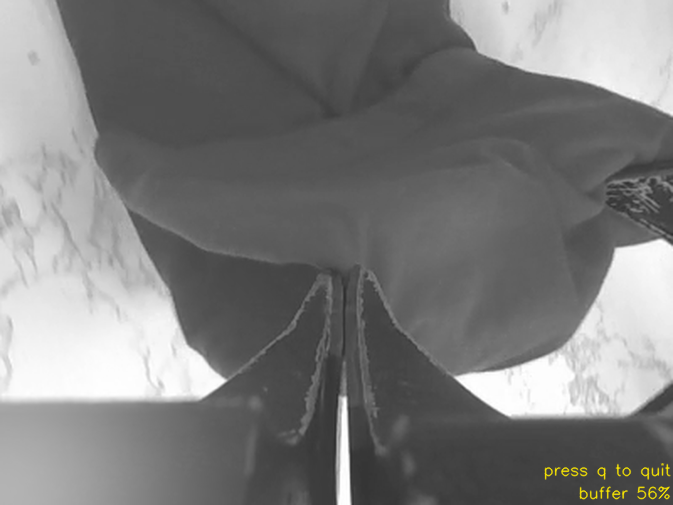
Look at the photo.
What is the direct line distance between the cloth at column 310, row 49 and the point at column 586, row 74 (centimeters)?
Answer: 20.4
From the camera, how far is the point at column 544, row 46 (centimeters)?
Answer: 38.4
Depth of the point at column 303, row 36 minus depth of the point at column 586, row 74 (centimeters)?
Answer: -11.4
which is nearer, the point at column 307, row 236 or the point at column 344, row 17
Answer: point at column 307, row 236
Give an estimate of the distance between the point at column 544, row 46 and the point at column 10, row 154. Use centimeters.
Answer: 29.4
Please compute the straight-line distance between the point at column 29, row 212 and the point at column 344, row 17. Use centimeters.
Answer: 16.2
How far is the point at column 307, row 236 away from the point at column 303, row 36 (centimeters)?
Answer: 15.5
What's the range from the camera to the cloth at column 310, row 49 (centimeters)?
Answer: 29.3
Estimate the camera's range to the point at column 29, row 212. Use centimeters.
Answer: 27.7
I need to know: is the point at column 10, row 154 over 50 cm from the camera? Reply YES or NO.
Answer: NO.
